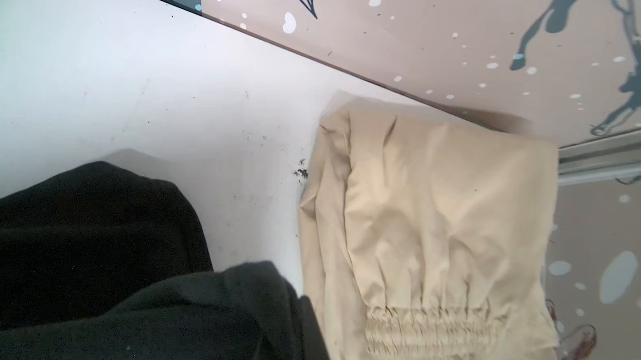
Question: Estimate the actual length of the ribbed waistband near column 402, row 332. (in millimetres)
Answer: Roughly 139 millimetres.

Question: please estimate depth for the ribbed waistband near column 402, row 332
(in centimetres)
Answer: Roughly 26.3 centimetres.

